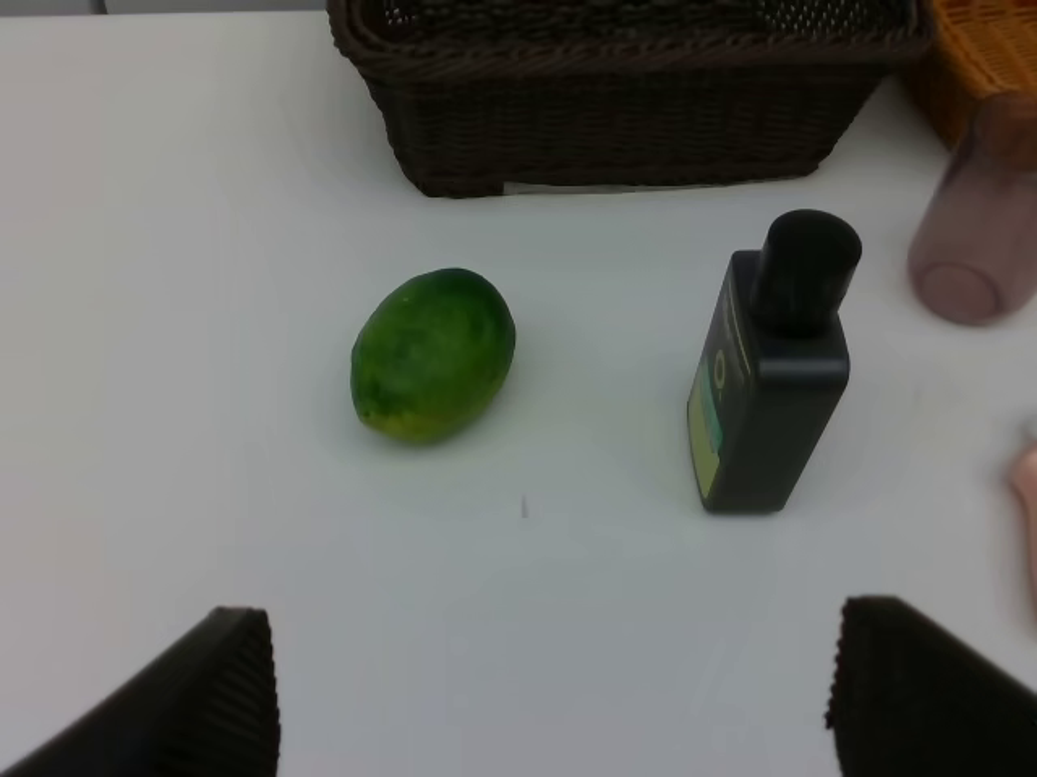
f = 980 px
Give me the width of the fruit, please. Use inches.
2.5
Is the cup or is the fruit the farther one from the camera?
cup
